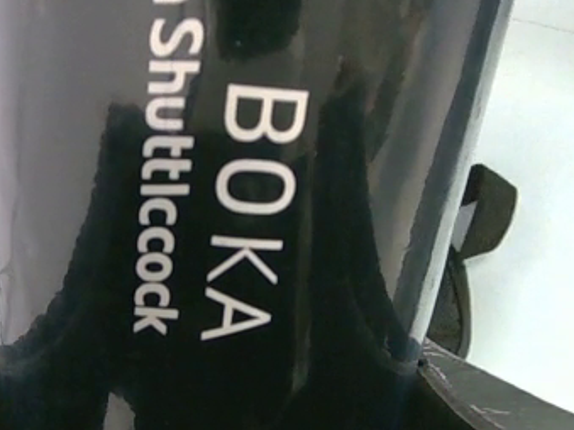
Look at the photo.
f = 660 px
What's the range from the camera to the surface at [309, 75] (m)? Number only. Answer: 0.072
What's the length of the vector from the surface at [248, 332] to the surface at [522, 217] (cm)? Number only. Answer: 30.3
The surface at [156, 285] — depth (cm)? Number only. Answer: 7.7
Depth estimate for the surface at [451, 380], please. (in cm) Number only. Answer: 10.3
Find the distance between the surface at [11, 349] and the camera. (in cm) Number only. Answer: 9.1
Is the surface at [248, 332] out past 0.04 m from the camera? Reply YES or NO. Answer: YES
